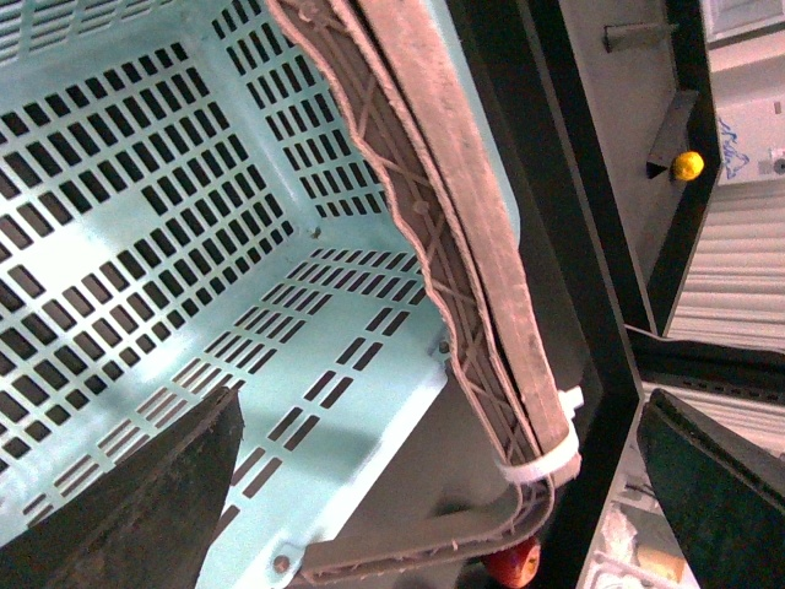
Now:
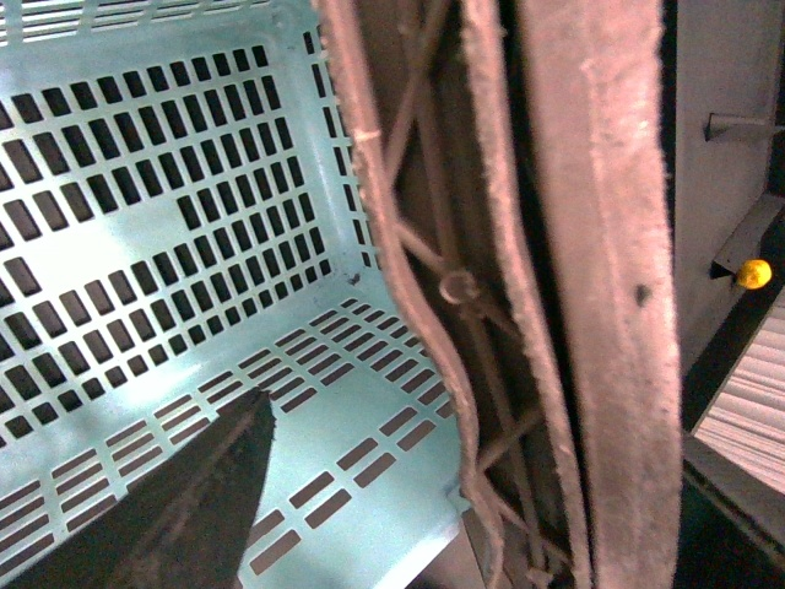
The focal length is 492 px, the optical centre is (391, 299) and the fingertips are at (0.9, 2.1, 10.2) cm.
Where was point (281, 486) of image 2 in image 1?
[294, 392]
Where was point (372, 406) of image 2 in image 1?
[354, 316]
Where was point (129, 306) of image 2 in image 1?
[124, 291]
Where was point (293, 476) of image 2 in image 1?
[303, 382]
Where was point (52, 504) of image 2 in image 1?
[106, 464]
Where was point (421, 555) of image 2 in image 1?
[419, 399]
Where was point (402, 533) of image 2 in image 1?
[400, 389]
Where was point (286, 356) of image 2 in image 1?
[273, 305]
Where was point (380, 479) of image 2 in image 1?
[373, 360]
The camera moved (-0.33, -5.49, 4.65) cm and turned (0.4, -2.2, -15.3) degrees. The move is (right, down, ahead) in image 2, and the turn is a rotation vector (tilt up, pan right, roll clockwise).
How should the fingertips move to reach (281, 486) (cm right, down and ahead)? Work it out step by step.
In image 1: (294, 392)
Lens distortion: small
Corrected for the turn = (294, 392) rotated by (-0.4, 2.2, 15.3) degrees = (292, 369)
Shift in y = 369 - 486 = -117 px
Pixels from centre = 369 - 299 = 70 px
Depth = (focal length · move down - pixels from centre · move ahead) / shift = (492 · (-5.49) - 70 · 4.65) / (-117) = (-2701.08 - 325.5) / (-117) = -3026.58 / (-117) = 25.9 cm
Right of the camera = (x - centre x) · depth / focal length = (281 - 391) · 25.9 / 492 = -5.8 cm
Down from the camera = (y - centre y) · depth / focal length = (486 - 299) · 25.9 / 492 = 9.8 cm
Offset = (right, down, depth) - fingertips = (-5.8, 9.8, 25.9) - (0.9, 2.1, 10.2) = (-6.7, 7.7, 15.7) cm
Between the fingers? no
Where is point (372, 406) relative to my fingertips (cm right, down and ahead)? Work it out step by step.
In image 1: (354, 316)
Lens distortion: small
Corrected for the turn = (354, 316) rotated by (-0.4, 2.2, 15.3) degrees = (369, 312)
Shift in y = 312 - 406 = -94 px
Pixels from centre = 312 - 299 = 13 px
Depth = (focal length · move down - pixels from centre · move ahead) / shift = (492 · (-5.49) - 13 · 4.65) / (-94) = (-2701.08 - 60.45) / (-94) = -2761.53 / (-94) = 29.4 cm
Right of the camera = (x - centre x) · depth / focal length = (372 - 391) · 29.4 / 492 = -1.1 cm
Down from the camera = (y - centre y) · depth / focal length = (406 - 299) · 29.4 / 492 = 6.4 cm
Offset = (right, down, depth) - fingertips = (-1.1, 6.4, 29.4) - (0.9, 2.1, 10.2) = (-2.0, 4.3, 19.2) cm
Between the fingers? no
